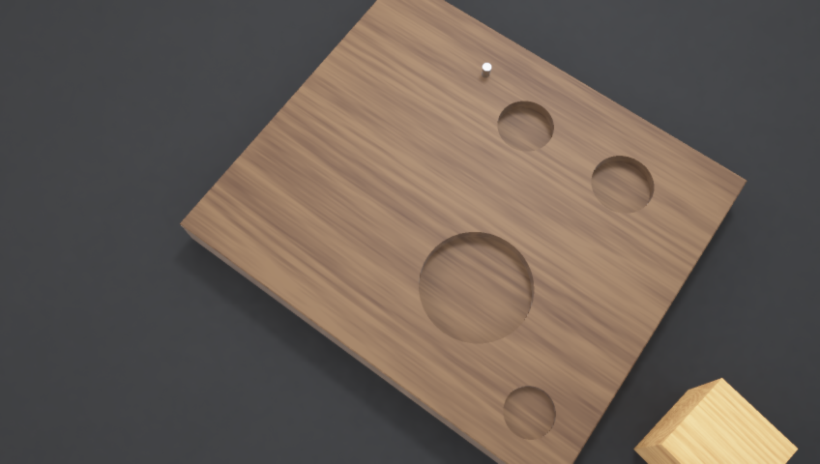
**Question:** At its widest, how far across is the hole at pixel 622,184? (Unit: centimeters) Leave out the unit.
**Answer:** 2.8

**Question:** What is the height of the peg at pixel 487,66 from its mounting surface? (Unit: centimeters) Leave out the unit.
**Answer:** 0.6

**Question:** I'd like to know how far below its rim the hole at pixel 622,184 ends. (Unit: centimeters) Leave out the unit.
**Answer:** 0.6

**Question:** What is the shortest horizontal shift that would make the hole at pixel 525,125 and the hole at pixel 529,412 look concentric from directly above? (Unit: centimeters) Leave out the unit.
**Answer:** 12.8

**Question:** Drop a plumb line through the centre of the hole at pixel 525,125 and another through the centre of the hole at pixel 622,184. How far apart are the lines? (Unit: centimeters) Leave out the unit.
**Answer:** 5.1

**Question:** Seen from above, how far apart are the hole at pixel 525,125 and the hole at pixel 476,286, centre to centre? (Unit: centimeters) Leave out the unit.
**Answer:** 8.0

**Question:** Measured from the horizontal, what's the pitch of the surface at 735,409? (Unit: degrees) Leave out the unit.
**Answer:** 0

